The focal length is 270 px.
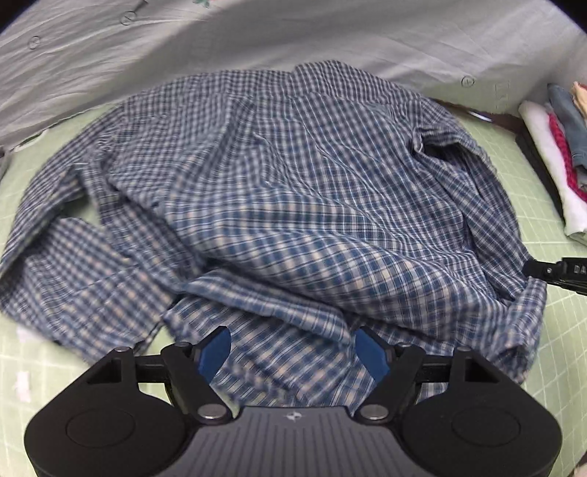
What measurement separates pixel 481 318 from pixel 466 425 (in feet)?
0.663

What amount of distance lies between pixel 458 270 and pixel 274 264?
175 millimetres

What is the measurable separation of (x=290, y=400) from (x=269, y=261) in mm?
95

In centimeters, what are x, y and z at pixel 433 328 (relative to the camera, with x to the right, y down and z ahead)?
(11.2, 5.3, 19.4)

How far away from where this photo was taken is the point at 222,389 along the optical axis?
156 mm

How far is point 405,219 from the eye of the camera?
0.817 ft

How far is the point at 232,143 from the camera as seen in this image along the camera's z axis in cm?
25.6

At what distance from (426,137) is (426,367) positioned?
32.6 cm

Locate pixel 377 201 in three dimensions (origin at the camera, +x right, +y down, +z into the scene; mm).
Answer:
(81, -60, 252)

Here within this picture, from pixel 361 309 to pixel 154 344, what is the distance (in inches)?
6.02

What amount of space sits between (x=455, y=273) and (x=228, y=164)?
24.0 cm

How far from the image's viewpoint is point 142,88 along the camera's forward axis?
12.77 inches

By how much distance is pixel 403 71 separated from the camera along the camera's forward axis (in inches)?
14.12

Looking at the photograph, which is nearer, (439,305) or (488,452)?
(488,452)

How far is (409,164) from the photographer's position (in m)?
0.278

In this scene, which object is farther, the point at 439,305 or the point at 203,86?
the point at 203,86

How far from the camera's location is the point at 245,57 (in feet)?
1.085

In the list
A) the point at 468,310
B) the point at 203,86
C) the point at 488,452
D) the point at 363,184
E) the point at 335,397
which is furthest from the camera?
the point at 203,86

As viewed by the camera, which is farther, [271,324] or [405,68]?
[405,68]

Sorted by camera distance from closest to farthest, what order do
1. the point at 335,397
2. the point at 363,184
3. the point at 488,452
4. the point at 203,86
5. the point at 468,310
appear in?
the point at 488,452
the point at 335,397
the point at 468,310
the point at 363,184
the point at 203,86

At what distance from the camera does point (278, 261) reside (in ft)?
0.613

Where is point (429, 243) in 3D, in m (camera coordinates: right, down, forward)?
(0.131, -0.019, 0.239)

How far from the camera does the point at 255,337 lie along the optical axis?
17.9 centimetres
